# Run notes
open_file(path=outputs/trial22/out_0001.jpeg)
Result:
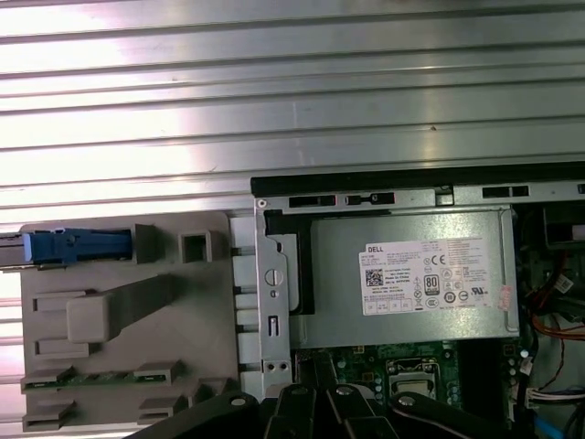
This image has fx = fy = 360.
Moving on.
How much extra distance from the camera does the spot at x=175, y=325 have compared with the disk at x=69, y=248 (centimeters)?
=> 12.2 cm
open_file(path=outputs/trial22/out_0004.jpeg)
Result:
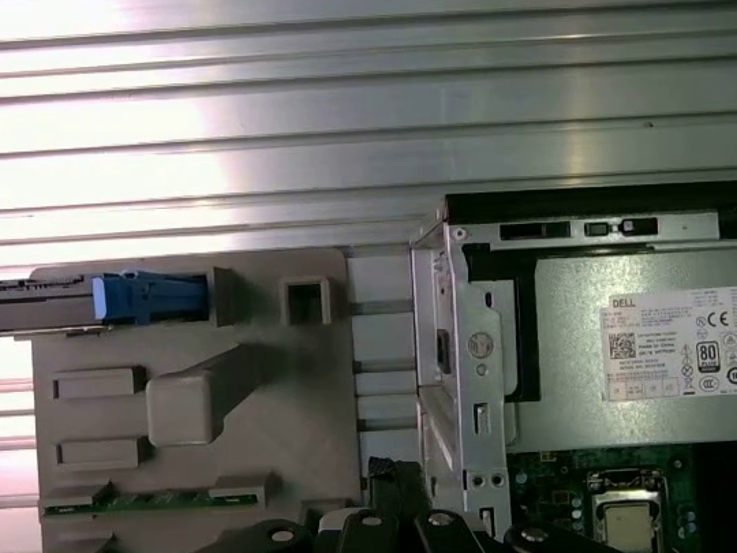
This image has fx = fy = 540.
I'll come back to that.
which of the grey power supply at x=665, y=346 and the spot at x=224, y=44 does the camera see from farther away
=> the spot at x=224, y=44
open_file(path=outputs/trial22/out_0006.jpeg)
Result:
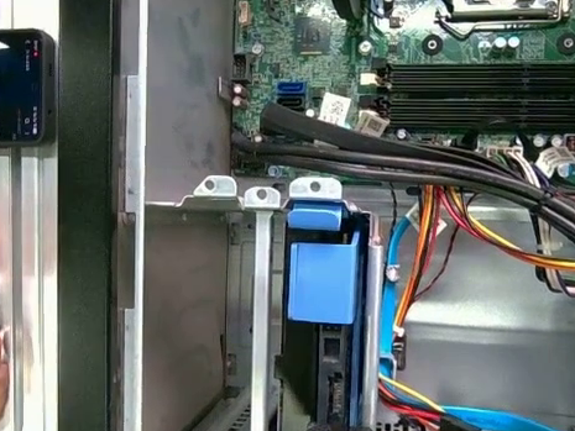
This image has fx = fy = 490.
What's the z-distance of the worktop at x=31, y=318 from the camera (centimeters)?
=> 37.1 cm
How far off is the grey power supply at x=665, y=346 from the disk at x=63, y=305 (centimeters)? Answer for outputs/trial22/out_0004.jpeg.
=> 24.1 cm
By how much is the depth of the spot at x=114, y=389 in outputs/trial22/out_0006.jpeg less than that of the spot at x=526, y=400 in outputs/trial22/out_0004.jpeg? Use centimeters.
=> 4.2 cm
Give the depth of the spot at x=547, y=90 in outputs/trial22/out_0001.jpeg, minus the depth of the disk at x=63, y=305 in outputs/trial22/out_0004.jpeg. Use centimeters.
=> 16.2 cm
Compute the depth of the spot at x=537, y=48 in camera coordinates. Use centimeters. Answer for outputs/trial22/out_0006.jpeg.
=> 28.0 cm
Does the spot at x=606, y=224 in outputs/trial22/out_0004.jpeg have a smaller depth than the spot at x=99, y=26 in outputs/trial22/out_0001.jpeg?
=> yes
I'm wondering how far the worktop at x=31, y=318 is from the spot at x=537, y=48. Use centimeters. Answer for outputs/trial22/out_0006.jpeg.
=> 38.9 cm
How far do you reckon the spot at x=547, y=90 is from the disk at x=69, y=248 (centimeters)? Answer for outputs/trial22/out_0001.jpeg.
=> 46.9 cm
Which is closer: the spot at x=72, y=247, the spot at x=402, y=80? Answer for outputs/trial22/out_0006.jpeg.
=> the spot at x=72, y=247
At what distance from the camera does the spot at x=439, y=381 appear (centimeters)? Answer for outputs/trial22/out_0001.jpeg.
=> 34.7 cm
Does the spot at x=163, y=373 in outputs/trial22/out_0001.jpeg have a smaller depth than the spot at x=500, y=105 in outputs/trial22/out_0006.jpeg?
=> no
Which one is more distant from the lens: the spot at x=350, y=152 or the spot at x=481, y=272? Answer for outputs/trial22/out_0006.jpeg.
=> the spot at x=481, y=272
